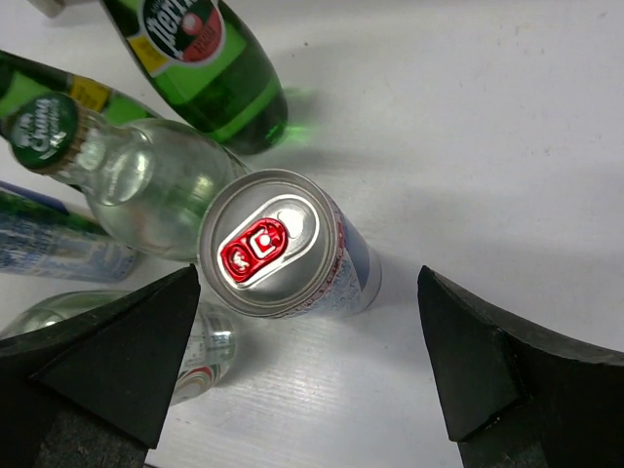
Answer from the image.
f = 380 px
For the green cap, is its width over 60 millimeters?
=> No.
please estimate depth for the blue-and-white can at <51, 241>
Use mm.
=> 229
